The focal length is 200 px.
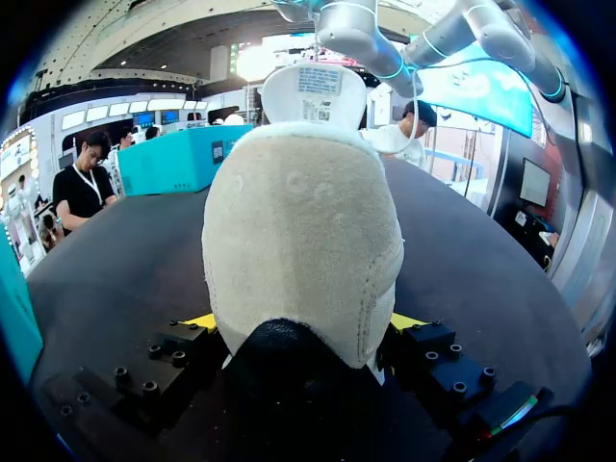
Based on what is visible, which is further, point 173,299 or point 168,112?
point 168,112

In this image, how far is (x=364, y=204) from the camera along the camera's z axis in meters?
0.054

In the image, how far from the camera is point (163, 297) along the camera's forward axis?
0.141 meters

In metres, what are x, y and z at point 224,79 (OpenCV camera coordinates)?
(-2.553, -4.902, 4.615)

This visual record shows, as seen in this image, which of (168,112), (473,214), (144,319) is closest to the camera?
(144,319)

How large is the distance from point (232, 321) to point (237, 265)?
0.022 m

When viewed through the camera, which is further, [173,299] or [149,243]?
[149,243]

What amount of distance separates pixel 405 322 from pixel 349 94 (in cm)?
15.6

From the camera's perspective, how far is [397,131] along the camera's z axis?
1.189 m

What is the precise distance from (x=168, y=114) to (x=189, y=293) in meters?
7.254

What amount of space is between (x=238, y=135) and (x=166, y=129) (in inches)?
241.02

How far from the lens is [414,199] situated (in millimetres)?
362

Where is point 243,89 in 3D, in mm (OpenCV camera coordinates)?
(-1925, -4475, 4824)

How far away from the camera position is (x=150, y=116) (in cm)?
396.5

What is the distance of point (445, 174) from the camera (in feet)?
7.556

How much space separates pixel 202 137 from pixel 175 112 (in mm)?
7053

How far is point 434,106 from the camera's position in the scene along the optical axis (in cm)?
108.2

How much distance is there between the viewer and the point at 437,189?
45.1 cm

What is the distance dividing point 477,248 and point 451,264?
0.266 ft

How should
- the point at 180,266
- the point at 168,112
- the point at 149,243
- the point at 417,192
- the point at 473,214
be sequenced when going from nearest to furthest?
the point at 180,266, the point at 149,243, the point at 473,214, the point at 417,192, the point at 168,112

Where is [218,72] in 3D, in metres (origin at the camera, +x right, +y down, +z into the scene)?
(-2.811, -5.201, 4.481)

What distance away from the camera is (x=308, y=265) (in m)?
0.054

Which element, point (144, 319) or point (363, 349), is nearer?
point (363, 349)
